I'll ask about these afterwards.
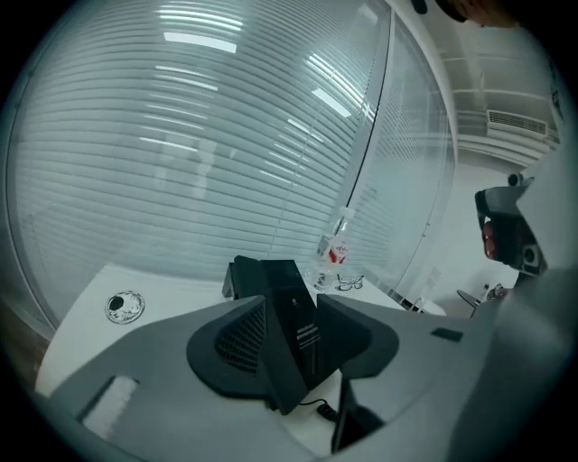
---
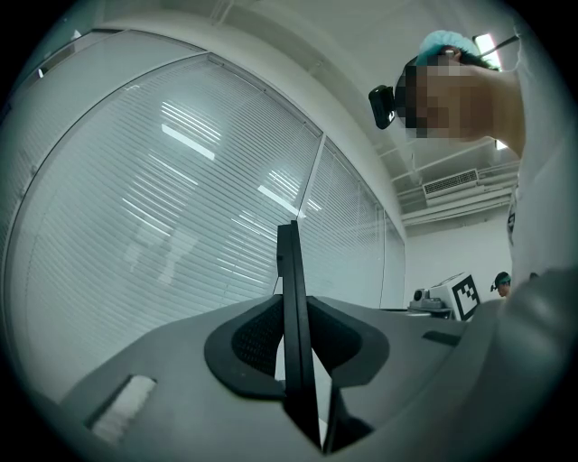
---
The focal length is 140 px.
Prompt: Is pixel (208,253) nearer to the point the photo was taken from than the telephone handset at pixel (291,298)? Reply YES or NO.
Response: NO.

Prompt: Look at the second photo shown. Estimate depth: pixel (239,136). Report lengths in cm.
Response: Maybe 51.6 cm.

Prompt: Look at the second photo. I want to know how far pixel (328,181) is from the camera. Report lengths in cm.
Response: It's about 83.4 cm away.

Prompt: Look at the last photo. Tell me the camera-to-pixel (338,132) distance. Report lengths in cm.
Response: Roughly 106.7 cm from the viewpoint.

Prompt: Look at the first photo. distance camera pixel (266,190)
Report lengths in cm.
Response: Close to 27.7 cm.

